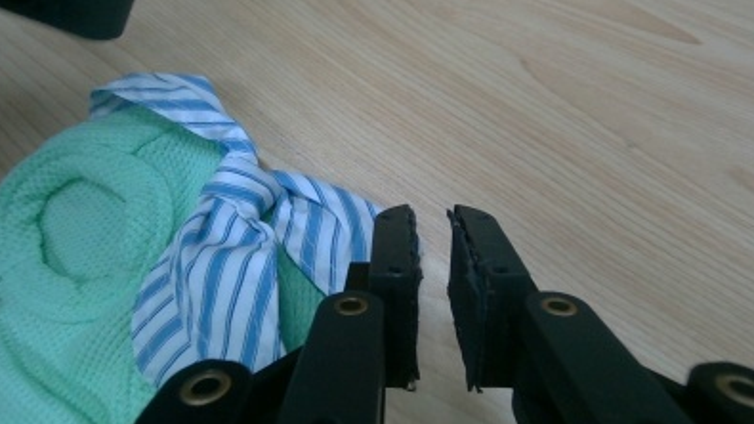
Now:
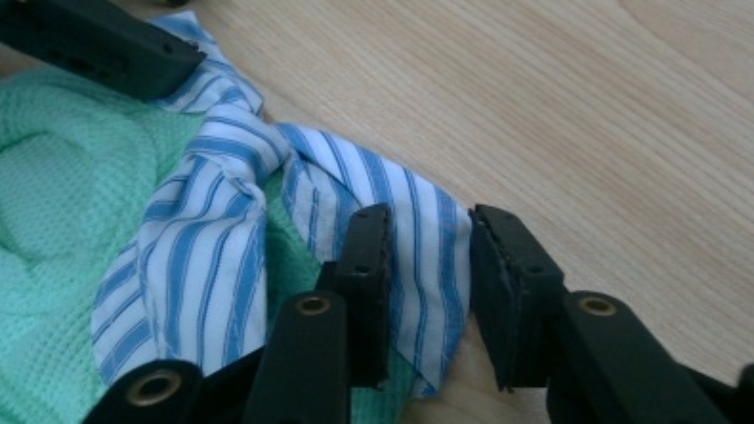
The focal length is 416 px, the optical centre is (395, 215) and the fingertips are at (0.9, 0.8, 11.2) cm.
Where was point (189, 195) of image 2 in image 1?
[212, 227]
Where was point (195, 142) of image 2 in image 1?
[211, 186]
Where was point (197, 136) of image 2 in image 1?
[212, 181]
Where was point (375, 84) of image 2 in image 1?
[337, 137]
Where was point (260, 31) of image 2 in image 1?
[249, 100]
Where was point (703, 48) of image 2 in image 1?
[586, 99]
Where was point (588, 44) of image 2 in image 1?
[501, 100]
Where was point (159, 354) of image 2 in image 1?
[190, 341]
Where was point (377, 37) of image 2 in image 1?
[339, 101]
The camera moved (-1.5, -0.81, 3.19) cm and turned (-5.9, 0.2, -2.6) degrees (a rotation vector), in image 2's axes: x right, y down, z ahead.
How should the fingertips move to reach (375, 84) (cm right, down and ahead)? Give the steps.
Same point in image 1: (337, 137)
Lens distortion: small
Without the rotation = (337, 137) rotated by (5.9, -0.2, 2.6) degrees = (339, 89)
Shift in x = 339 − 375 = -36 px
Pixels from centre = 339 − 395 = -56 px
Depth = (focal length × move right − pixels from centre × move ahead) / shift = (416 × (-1.5) − (-56) × 3.19) / (-36) = (-624 − (-178.64)) / (-36) = -445.36 / (-36) = 12.4 cm
Right of the camera = (x − centre x) × depth / focal length = (375 − 395) × 12.4 / 416 = -0.6 cm
Down from the camera = (y − centre y) × depth / focal length = (84 − 215) × 12.4 / 416 = -3.9 cm
Offset = (right, down, depth) − fingertips = (-0.6, -3.9, 12.4) − (0.9, 0.8, 11.2) = (-1.5, -4.7, 1.2) cm
If I closed now, would that point be between the fingertips? no
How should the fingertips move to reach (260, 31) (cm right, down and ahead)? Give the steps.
Same point in image 1: (249, 100)
Lens distortion: small, but the shift is too small to rely on once the turn is undone
Depth ≈ 14.2 cm
Right of the camera = (x − centre x) × depth / focal length = (260 − 395) × 14.2 / 416 = -4.6 cm
Down from the camera = (y − centre y) × depth / focal length = (31 − 215) × 14.2 / 416 = -6.3 cm
Offset = (right, down, depth) − fingertips = (-4.6, -6.3, 14.2) − (0.9, 0.8, 11.2) = (-5.5, -7.1, 3.0) cm
If I closed now, would that point be between the fingertips? no
